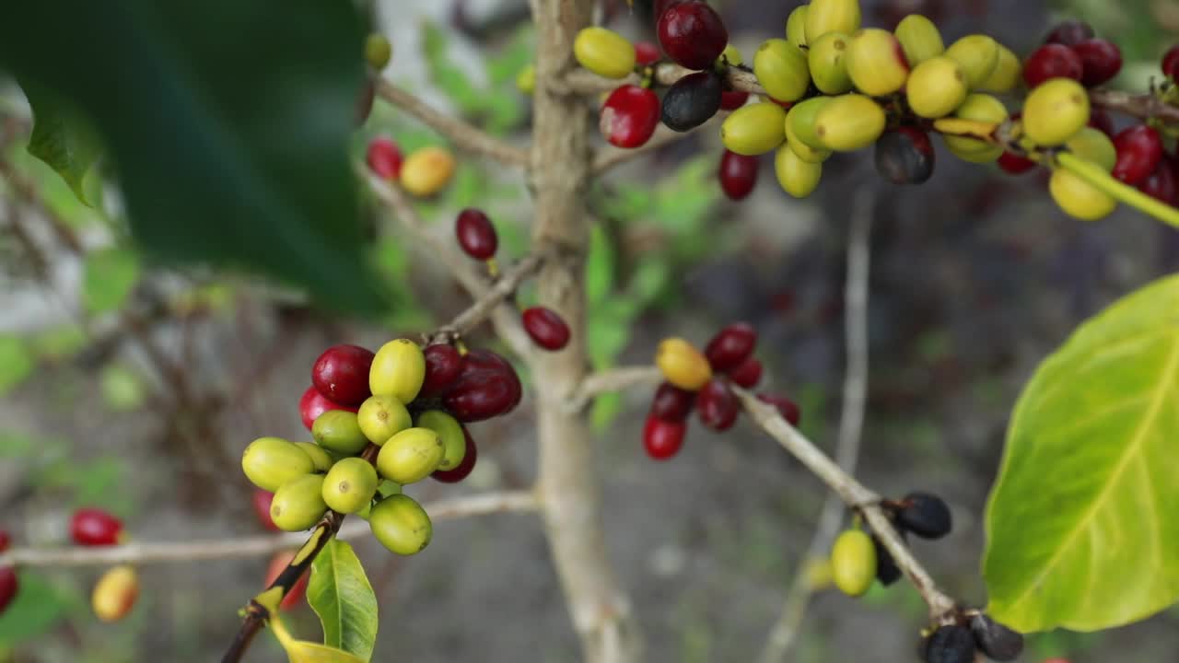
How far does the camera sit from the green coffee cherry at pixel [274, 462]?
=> Close to 28.9 centimetres.
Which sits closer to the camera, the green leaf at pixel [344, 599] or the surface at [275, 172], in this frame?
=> It's the surface at [275, 172].
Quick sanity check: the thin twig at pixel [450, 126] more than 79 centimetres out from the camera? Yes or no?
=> No.
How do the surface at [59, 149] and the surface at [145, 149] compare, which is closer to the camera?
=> The closer one is the surface at [145, 149].
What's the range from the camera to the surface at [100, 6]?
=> Somewhere near 19.5 centimetres.
